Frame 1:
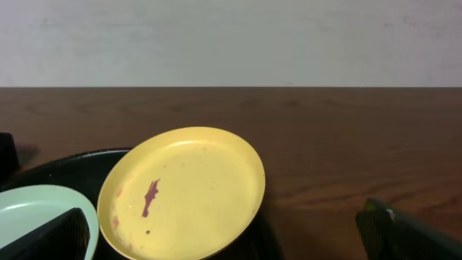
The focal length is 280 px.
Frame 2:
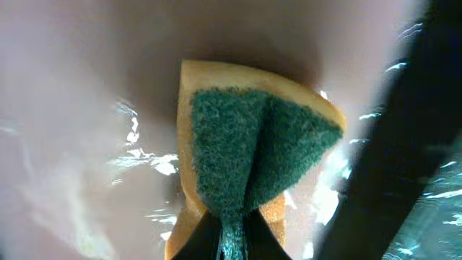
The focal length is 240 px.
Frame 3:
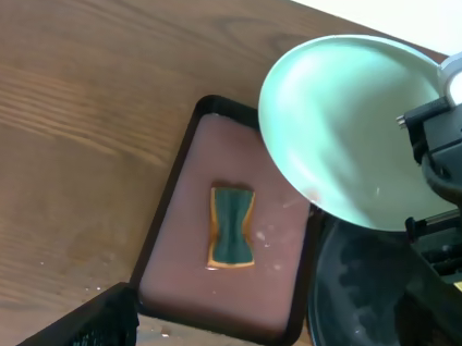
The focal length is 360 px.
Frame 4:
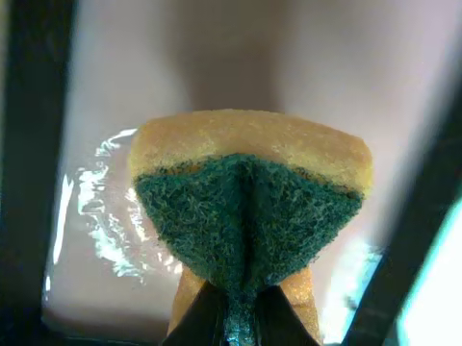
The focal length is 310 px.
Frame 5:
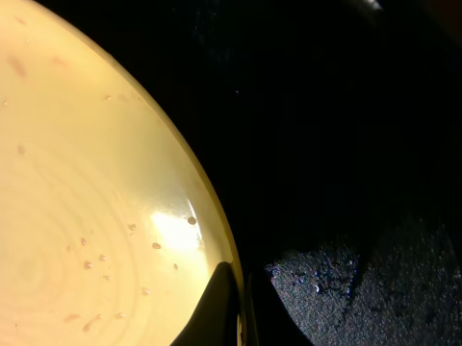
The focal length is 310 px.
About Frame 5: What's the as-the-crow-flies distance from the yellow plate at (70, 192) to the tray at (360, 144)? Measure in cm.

9.1 centimeters

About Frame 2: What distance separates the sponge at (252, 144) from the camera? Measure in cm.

9.5 centimeters

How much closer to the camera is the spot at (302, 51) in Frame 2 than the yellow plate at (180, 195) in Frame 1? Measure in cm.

22.7 centimeters

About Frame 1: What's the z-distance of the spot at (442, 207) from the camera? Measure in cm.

32.2 centimeters

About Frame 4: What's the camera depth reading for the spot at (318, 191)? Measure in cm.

6.5 centimeters

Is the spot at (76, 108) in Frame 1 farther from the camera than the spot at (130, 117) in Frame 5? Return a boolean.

true

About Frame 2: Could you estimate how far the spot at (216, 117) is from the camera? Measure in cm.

9.0 centimeters

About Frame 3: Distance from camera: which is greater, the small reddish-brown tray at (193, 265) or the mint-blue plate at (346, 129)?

the small reddish-brown tray

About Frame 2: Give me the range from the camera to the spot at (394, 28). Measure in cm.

8.9 centimeters

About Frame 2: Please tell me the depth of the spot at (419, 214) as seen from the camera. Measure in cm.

13.8 centimeters

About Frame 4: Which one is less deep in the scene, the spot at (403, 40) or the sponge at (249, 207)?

the sponge at (249, 207)

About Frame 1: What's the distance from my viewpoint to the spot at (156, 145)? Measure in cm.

36.5 centimeters

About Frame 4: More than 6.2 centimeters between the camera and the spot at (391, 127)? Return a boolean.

true

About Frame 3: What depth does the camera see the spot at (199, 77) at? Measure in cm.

51.2 centimeters

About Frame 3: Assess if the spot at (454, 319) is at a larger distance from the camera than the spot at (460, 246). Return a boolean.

false

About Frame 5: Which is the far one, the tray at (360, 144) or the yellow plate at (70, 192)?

the yellow plate

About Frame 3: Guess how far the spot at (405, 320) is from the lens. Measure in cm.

8.7 centimeters

